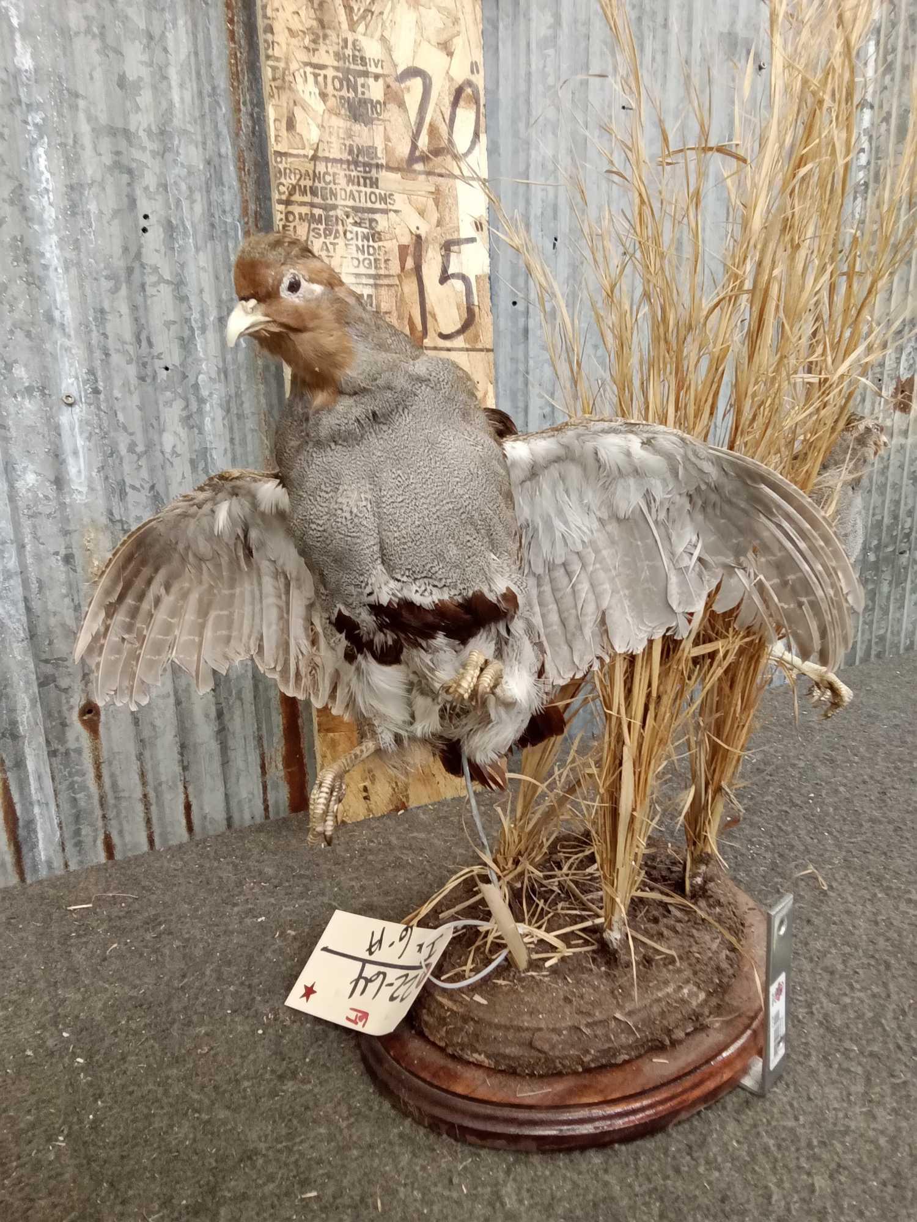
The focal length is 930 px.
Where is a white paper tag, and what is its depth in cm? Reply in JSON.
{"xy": [367, 971], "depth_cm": 50.7}
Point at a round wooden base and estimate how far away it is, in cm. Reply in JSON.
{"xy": [584, 1091], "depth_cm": 44.0}
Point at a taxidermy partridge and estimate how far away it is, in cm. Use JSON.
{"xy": [442, 546], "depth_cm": 42.3}
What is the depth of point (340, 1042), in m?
0.509
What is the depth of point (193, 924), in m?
0.624
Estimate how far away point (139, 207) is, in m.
0.636
